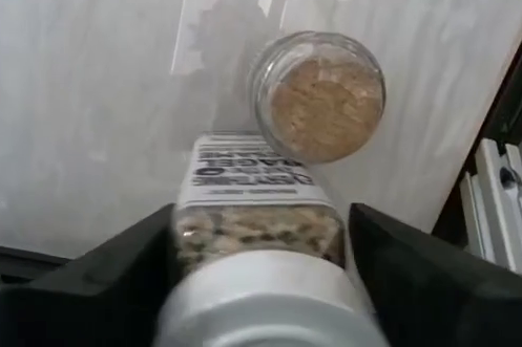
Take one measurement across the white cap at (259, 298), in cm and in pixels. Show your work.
Real size ≈ 3.8 cm
Opposite edges: (167, 298), (359, 298)
Size in pixels = 359 - 167 = 192 px
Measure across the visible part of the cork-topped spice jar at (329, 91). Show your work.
Real size ≈ 3.9 cm
Opposite edges: (255, 115), (382, 75)
Size in pixels = sqrt((382 - 255)^2 + (115 - 75)^2) = 133 px
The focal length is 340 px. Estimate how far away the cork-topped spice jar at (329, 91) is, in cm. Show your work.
Depth = focal length * real size / size in pixels = 340 * 3.9 / 133 = 10.0 cm
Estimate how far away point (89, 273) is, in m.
0.06
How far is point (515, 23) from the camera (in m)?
0.15
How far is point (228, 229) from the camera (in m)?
0.08
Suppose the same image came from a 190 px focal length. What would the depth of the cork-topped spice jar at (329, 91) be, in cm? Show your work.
Depth = focal length * real size / size in pixels = 190 * 3.9 / 133 = 5.6 cm
